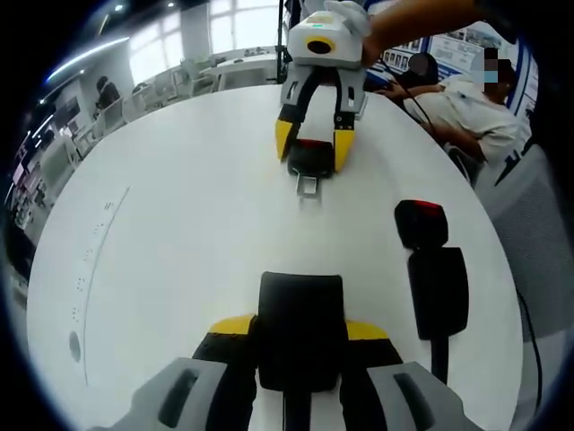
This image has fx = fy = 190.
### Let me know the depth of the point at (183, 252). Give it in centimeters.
15.4 cm.

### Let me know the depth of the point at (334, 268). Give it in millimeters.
149 mm.

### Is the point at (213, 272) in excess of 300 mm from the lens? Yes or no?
No.

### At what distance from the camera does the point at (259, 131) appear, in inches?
10.6 in.

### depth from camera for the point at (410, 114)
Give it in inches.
26.0 in.

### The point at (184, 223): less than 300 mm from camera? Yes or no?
Yes.

